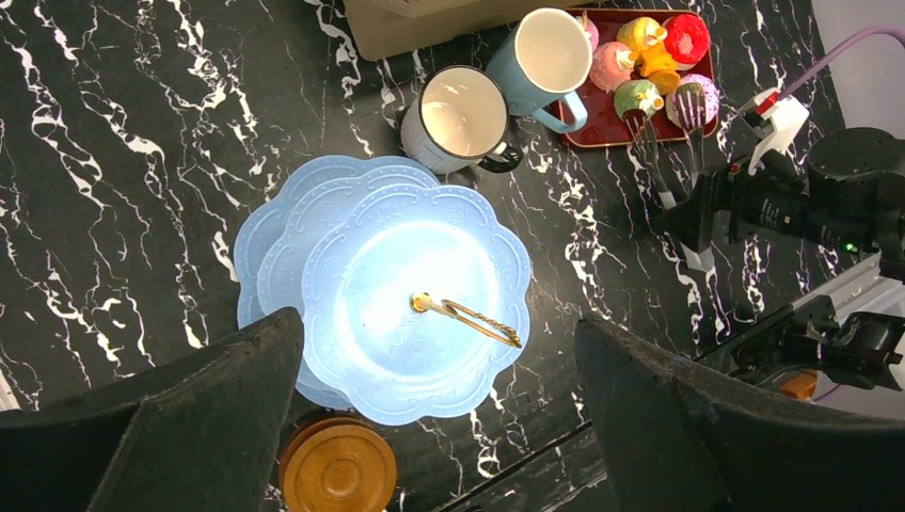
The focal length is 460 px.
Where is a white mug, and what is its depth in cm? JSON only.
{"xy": [457, 116], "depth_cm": 42.6}
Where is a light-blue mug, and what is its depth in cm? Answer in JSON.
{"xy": [538, 68], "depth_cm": 43.8}
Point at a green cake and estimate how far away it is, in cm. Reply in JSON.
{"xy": [636, 96], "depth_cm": 56.2}
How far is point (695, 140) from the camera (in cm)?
60.1
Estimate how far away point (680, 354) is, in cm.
61.8
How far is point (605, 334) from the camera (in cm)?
12.0
